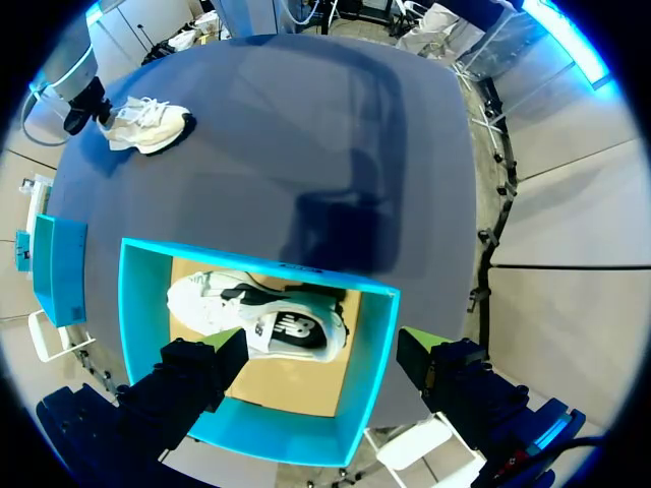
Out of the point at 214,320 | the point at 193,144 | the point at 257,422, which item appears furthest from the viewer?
the point at 193,144

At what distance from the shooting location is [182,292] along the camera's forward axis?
0.887 ft

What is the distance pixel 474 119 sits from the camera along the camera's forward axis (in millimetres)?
1201

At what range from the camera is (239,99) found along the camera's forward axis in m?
0.362

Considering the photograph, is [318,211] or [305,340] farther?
[318,211]

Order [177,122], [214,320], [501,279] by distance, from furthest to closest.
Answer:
[501,279], [177,122], [214,320]

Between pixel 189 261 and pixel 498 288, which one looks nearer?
pixel 189 261

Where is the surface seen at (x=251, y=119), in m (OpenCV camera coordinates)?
(-0.146, -0.262, 0.361)

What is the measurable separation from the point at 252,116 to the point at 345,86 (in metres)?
0.211

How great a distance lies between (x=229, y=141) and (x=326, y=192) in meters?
0.222

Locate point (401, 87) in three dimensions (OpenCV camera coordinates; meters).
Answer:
(0.184, -0.384, 0.382)

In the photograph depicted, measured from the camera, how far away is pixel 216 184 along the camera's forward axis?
35.2cm

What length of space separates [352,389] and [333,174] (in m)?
0.361

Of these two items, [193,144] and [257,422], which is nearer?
[257,422]

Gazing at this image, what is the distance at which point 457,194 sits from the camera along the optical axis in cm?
37.4

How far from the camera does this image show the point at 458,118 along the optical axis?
38.7cm

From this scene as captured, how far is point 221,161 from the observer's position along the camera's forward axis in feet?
1.164

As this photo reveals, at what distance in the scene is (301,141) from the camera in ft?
1.192

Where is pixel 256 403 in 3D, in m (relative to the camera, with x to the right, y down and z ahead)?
(-0.131, 0.303, 0.328)

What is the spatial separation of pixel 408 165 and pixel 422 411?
539mm

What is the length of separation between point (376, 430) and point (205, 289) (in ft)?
1.530

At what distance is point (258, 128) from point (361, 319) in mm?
398

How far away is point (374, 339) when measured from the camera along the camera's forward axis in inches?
9.84
